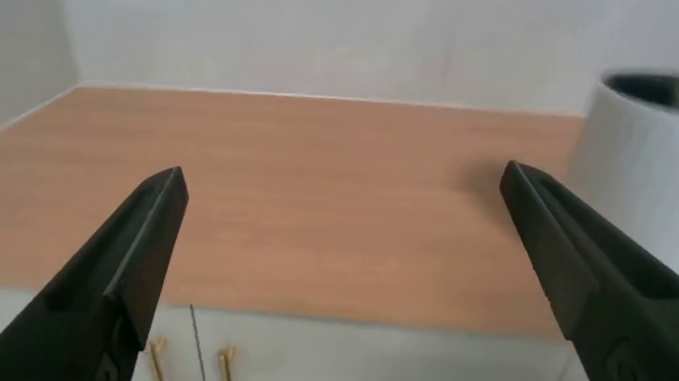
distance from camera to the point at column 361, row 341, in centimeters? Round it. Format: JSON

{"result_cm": 40}

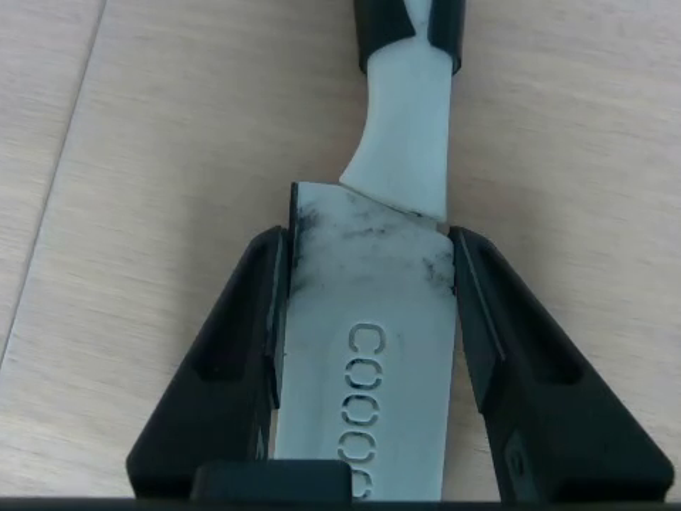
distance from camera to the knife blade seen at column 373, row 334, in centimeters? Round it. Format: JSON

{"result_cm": 12}

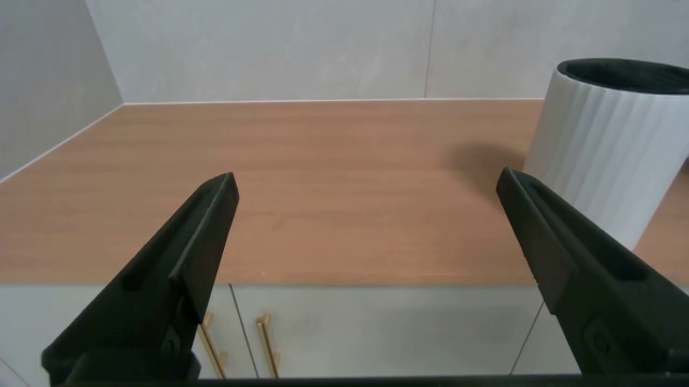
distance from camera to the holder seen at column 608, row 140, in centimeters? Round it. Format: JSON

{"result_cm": 32}

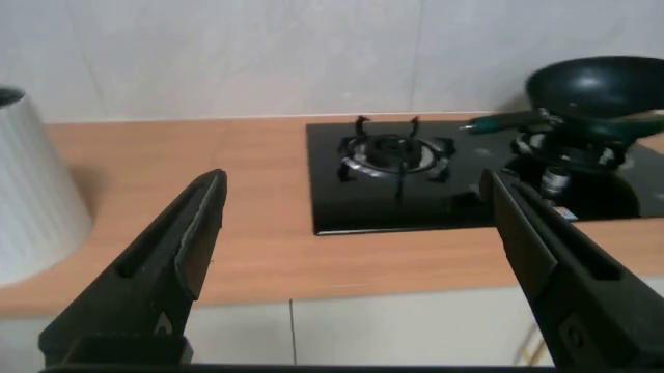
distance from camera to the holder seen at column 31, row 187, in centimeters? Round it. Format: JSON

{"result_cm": 41}

